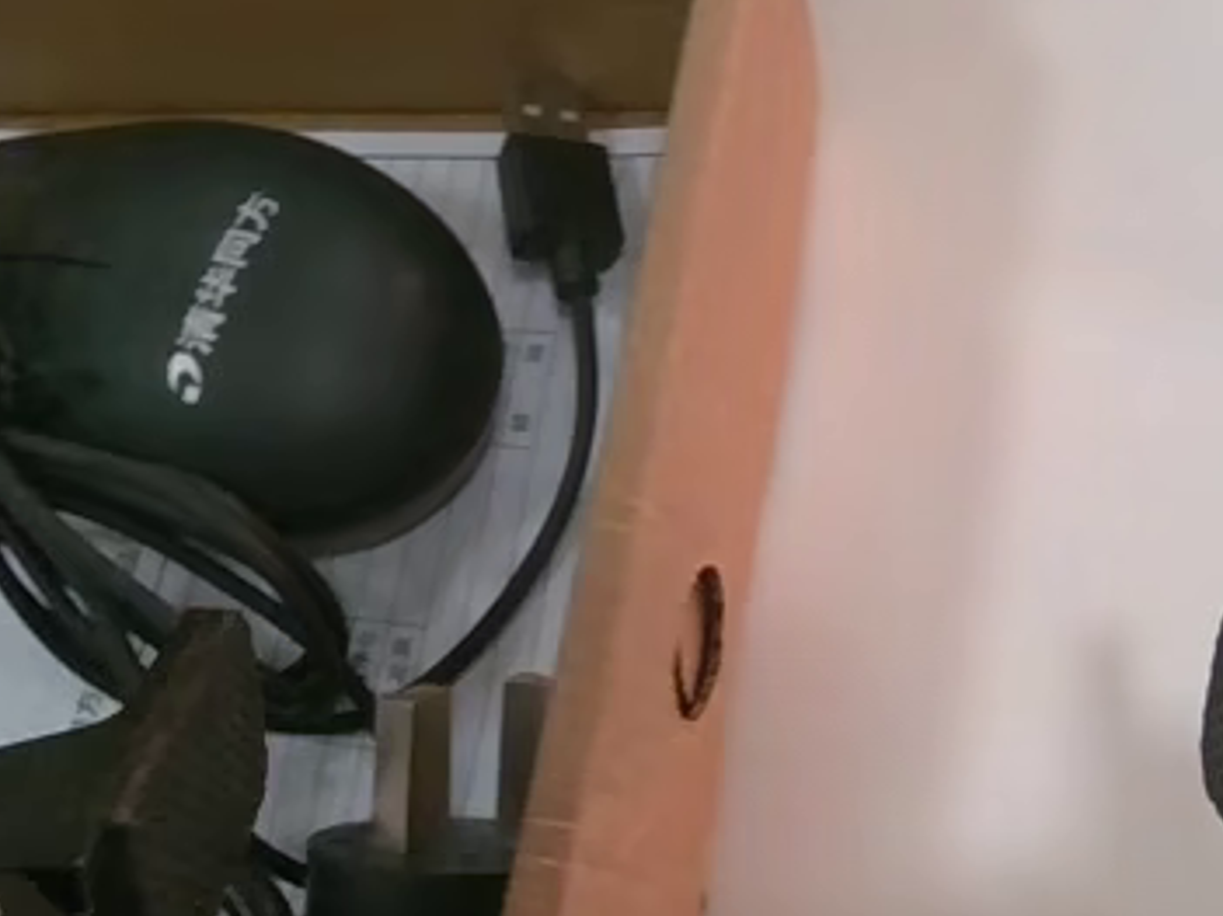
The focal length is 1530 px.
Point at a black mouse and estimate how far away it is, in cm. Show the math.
Location: (235, 304)
Endpoints: (151, 460), (287, 132)
Size in the image = √((287 − 151)² + (460 − 132)²) = 355 px
Actual size ≈ 4.9 cm
Distance = focal length × actual size / size in the image = 1530 × 4.9 / 355 = 21.1 cm
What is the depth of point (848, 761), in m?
0.197
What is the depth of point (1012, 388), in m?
0.202
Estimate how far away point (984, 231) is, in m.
0.208
